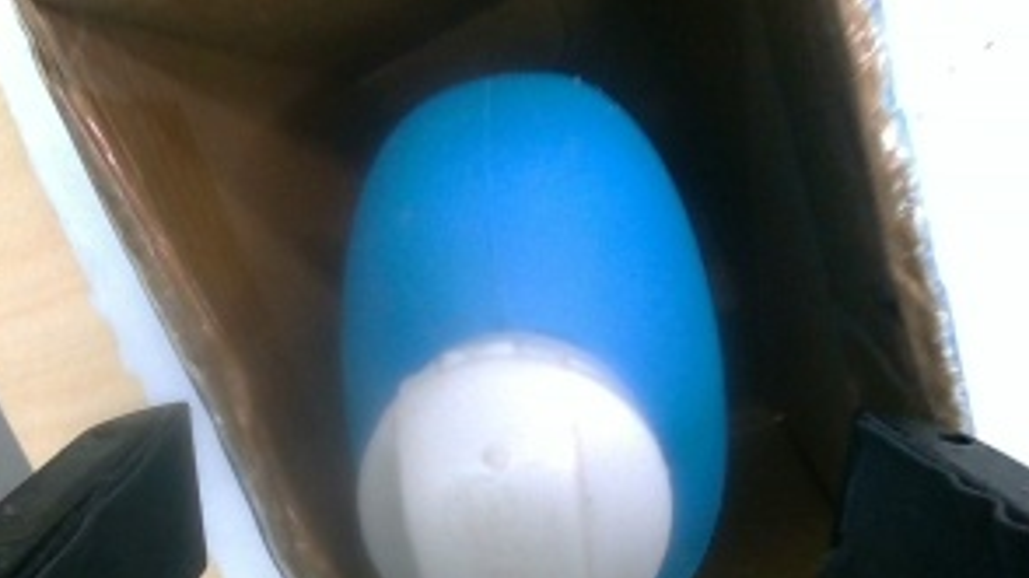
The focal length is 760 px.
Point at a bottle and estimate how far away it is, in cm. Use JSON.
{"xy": [537, 394], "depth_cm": 7.4}
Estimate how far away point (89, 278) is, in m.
0.305
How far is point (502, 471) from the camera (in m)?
0.071
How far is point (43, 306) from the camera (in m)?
0.323
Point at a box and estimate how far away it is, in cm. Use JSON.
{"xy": [239, 78], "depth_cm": 15.4}
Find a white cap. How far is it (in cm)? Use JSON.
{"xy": [516, 506], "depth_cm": 7.0}
